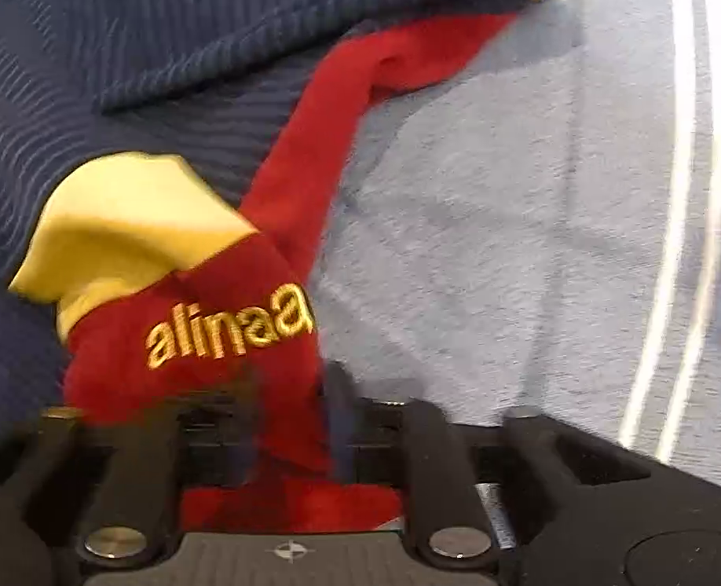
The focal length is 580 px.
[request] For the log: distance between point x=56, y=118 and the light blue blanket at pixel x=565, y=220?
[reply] Best guess: 16.7 cm.
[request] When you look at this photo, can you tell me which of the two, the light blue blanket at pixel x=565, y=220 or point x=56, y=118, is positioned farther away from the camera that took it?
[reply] I think point x=56, y=118.
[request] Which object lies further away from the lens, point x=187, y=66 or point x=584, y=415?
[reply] I think point x=187, y=66.
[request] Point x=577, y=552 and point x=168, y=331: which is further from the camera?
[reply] Point x=168, y=331 is more distant.
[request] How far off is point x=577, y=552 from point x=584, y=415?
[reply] Approximately 8.5 cm.
